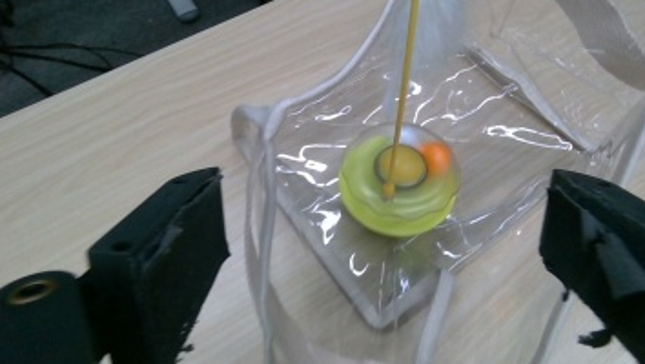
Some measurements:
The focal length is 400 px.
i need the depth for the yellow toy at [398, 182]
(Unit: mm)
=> That's 272 mm.
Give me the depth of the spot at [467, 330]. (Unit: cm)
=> It's roughly 27.8 cm from the lens.
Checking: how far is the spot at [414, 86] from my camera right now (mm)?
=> 373 mm from the camera.
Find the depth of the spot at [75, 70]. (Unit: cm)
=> Depth: 126.2 cm.
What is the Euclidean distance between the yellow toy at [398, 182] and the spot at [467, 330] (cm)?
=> The distance is about 11.7 cm.
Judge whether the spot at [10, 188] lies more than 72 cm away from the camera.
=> No.
